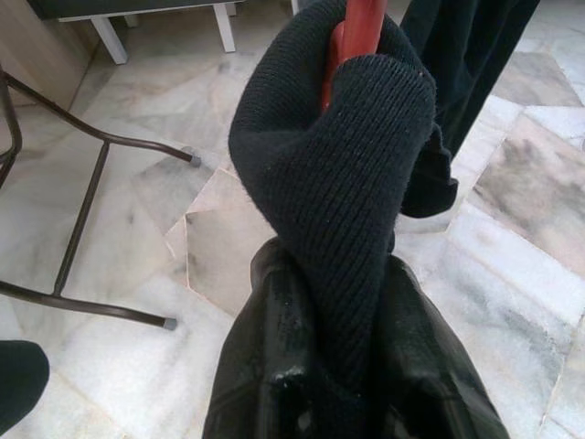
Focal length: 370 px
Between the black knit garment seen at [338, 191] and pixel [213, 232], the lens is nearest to the black knit garment seen at [338, 191].
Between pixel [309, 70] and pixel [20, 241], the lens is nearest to pixel [309, 70].
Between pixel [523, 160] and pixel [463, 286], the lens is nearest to pixel [463, 286].
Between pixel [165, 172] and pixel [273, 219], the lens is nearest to pixel [273, 219].
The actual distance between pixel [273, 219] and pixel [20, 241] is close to 44 inches.
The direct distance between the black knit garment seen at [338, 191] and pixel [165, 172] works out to 41 inches.
